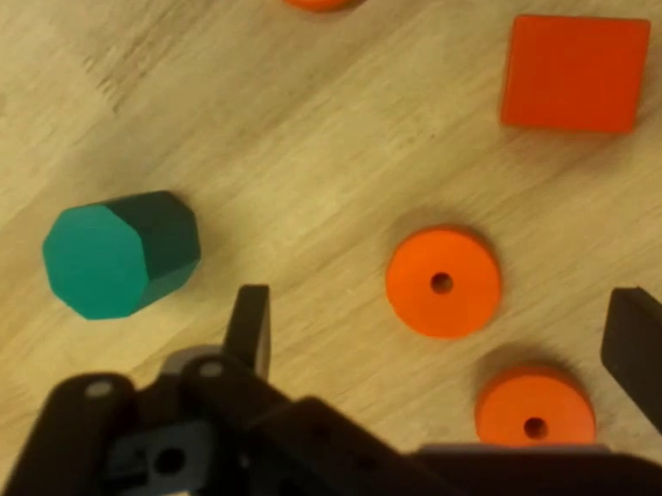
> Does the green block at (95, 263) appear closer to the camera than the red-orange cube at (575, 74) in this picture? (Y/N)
N.
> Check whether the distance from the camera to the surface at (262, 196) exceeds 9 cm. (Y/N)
Y.
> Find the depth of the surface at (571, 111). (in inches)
6.4 in.
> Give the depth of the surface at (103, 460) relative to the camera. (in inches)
3.6 in.
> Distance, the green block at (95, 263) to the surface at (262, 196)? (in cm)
6.0 cm.
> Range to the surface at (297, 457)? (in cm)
8.6 cm.
